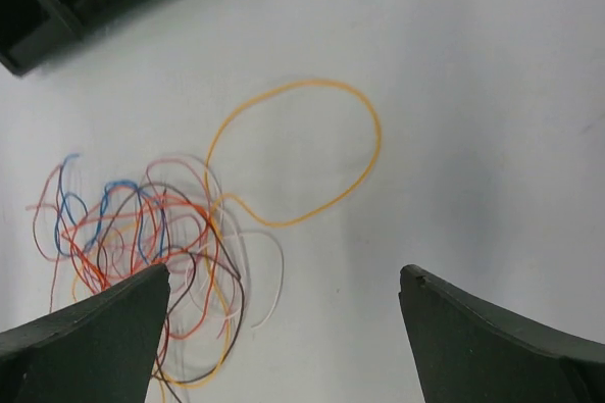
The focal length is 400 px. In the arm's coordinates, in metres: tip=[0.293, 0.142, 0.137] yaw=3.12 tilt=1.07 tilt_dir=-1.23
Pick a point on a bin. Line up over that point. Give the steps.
Bin: at (48, 11)
Where the gripper would land: (389, 266)
Offset right in the image ≈ -0.281 m
Offset up in the image ≈ 0.228 m
Image right, in the arm's axes = (cos(yaw), sin(yaw)) = (cos(3.12), sin(3.12)) = (-1.000, 0.022)
Image up, in the arm's axes = (-sin(yaw), cos(yaw)) = (-0.022, -1.000)
Move = offset right × image right + offset up × image up = -0.281 × (-1.000, 0.022) + 0.228 × (-0.022, -1.000) = (0.276, -0.234) m
Goal = tip + move = (0.293, 0.142) + (0.276, -0.234) = (0.569, -0.092) m
Distance to move = √(0.276² + (-0.234)²) = 0.362 m
Lined up before moving (within 0.02 m)? 0.362 ≥ 0.02, so no
